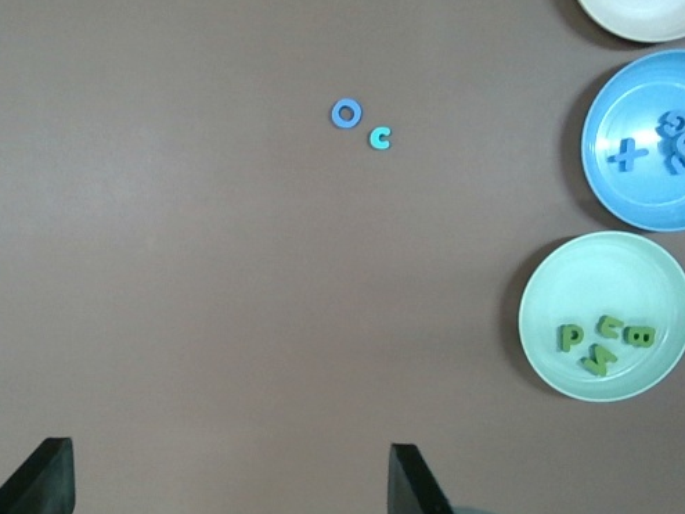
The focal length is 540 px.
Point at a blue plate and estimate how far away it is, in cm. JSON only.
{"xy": [644, 125], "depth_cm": 60.5}
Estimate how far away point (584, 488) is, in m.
0.656
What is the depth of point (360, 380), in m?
0.652
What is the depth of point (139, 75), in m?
0.624
